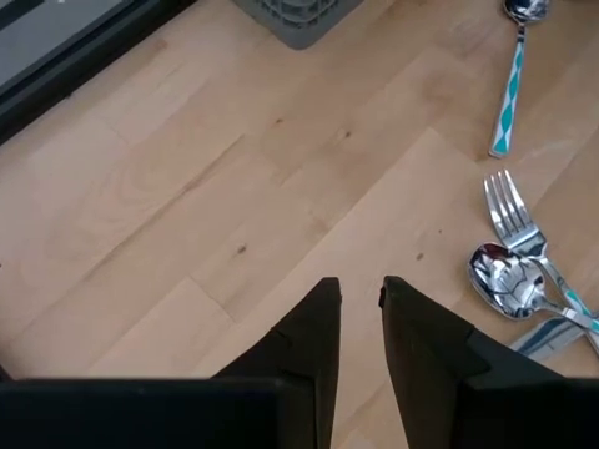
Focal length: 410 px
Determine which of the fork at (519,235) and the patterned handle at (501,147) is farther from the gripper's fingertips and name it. The patterned handle
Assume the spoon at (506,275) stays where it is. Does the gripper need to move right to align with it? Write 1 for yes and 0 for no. 1
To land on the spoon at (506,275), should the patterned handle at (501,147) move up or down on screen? Down
